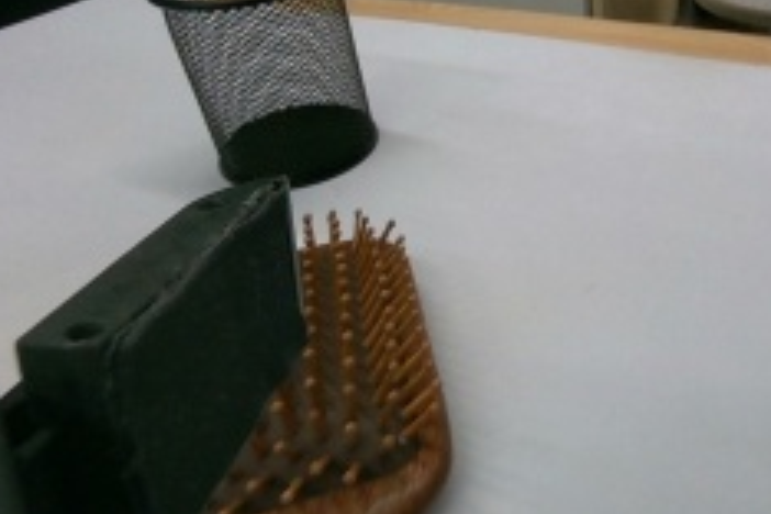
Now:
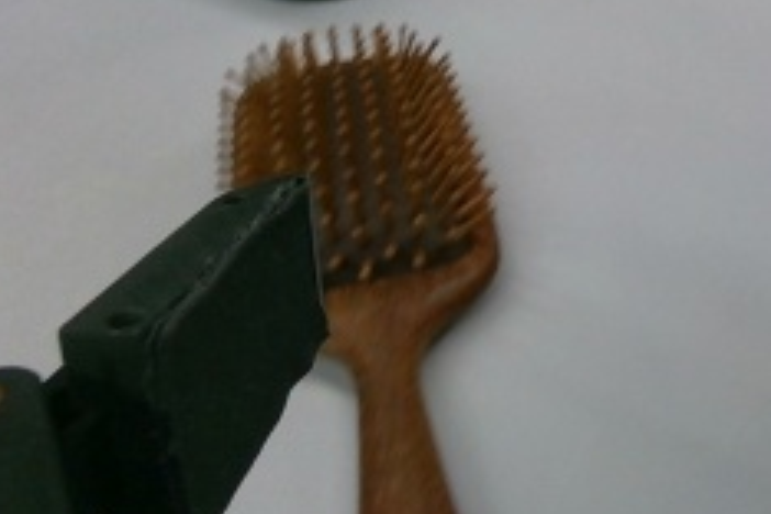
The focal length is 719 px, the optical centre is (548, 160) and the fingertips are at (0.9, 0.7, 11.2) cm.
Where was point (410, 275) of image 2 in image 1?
[344, 491]
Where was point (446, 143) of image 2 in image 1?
[391, 333]
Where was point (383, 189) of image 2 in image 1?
[315, 393]
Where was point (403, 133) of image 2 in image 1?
[343, 327]
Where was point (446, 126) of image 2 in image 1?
[393, 315]
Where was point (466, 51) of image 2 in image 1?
[429, 229]
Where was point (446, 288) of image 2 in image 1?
[385, 503]
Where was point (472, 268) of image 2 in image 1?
[416, 477]
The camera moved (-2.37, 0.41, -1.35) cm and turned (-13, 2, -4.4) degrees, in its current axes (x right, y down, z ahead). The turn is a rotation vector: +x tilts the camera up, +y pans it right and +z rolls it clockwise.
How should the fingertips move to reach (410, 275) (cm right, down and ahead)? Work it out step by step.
In image 1: (344, 491)
Lens distortion: small
Corrected for the turn = (344, 491) rotated by (13, -2, 4.4) degrees = (315, 296)
Shift in x = 315 - 410 = -95 px
Pixels from centre = 315 - 548 = -233 px
Depth = (focal length * move right - pixels from centre * move ahead) / shift = (719 * (-2.37) - (-233) * (-1.35)) / (-95) = (-1704.03 - 314.55) / (-95) = -2018.58 / (-95) = 21.2 cm
Right of the camera = (x - centre x) * depth / focal length = (410 - 548) * 21.2 / 719 = -4.1 cm
Down from the camera = (y - centre y) * depth / focal length = (275 - 160) * 21.2 / 719 = 3.4 cm
From the fingertips = (right, down, depth) - fingertips = (-4.1, 3.4, 21.2) - (0.9, 0.7, 11.2) = (-5.0, 2.7, 10.0) cm
Is that point where the fingertips would close? no
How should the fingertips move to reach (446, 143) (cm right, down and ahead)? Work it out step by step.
In image 1: (391, 333)
Lens distortion: small
Corrected for the turn = (391, 333) rotated by (13, -2, 4.4) degrees = (362, 154)
Shift in x = 362 - 446 = -84 px
Pixels from centre = 362 - 548 = -186 px
Depth = (focal length * move right - pixels from centre * move ahead) / shift = (719 * (-2.37) - (-186) * (-1.35)) / (-84) = (-1704.03 - 251.1) / (-84) = -1955.13 / (-84) = 23.3 cm
Right of the camera = (x - centre x) * depth / focal length = (446 - 548) * 23.3 / 719 = -3.3 cm
Down from the camera = (y - centre y) * depth / focal length = (143 - 160) * 23.3 / 719 = -0.6 cm
From the fingertips = (right, down, depth) - fingertips = (-3.3, -0.6, 23.3) - (0.9, 0.7, 11.2) = (-4.2, -1.3, 12.1) cm
Is that point where the fingertips would close? no
